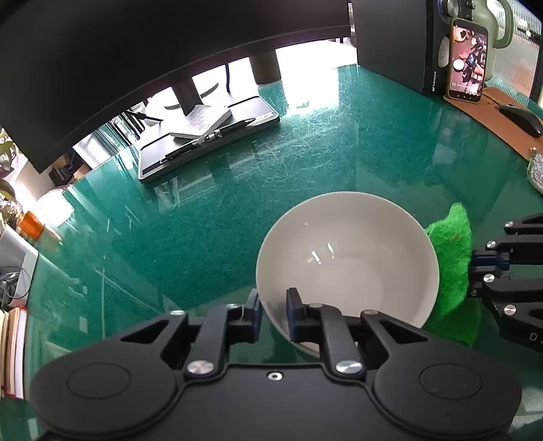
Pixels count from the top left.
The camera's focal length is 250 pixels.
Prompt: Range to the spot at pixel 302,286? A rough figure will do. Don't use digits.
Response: Sixteen centimetres

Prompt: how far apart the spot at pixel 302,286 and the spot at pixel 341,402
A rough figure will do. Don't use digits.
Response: Eleven centimetres

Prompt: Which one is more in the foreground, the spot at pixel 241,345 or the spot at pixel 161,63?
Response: The spot at pixel 241,345

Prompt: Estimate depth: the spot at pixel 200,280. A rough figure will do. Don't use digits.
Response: Twenty-two centimetres

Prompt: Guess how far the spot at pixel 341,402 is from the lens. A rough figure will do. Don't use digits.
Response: Five centimetres

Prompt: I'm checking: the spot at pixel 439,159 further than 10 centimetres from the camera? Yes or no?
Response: Yes

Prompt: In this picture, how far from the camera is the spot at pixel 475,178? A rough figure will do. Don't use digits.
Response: Twenty-two centimetres

